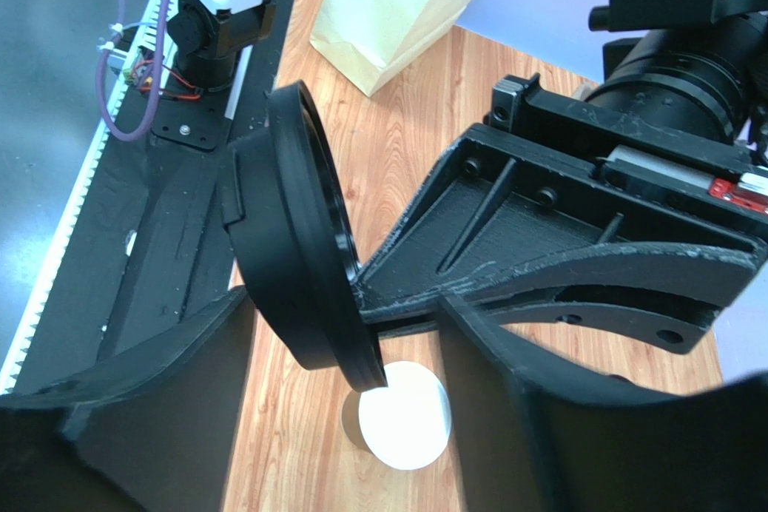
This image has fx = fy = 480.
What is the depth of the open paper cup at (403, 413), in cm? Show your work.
Physical size ≈ 8.9 cm
Edges: (398, 361), (410, 470)
Size in the image = sqrt((410 - 398)^2 + (470 - 361)^2) = 110 px
Depth = focal length * physical size / size in the image = 480 * 8.9 / 110 = 38.8 cm
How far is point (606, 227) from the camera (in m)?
0.156
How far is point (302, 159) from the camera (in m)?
0.119
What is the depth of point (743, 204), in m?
0.135
